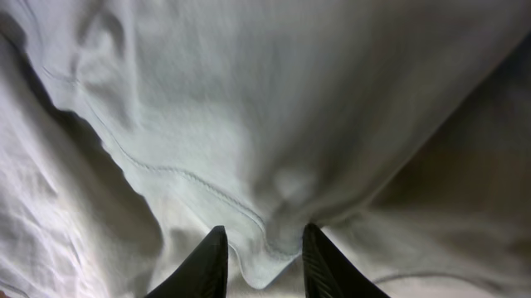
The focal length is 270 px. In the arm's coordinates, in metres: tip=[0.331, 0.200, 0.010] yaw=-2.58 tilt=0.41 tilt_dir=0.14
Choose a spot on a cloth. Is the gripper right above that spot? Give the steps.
Cloth: pixel (260, 104)
Going straight down, the gripper lands at: (274, 227)
Gap right in the picture ≈ -0.005 m
Gap up in the picture ≈ 0.049 m
Picture right, in the arm's axes = (cos(yaw), sin(yaw)) = (cos(-2.58), sin(-2.58)) = (-0.846, -0.533)
Picture up, in the arm's axes = (-sin(yaw), cos(yaw)) = (0.533, -0.846)
Move = gap right × picture right + gap up × picture up = -0.005 × (-0.846, -0.533) + 0.049 × (0.533, -0.846) = (0.030, -0.039) m
Target = tip + move = (0.331, 0.200) + (0.030, -0.039) = (0.361, 0.161) m
Distance to move = √(0.030² + (-0.039)²) = 0.049 m
Lined up (within 0.02 m)? 0.049 ≥ 0.02, so no
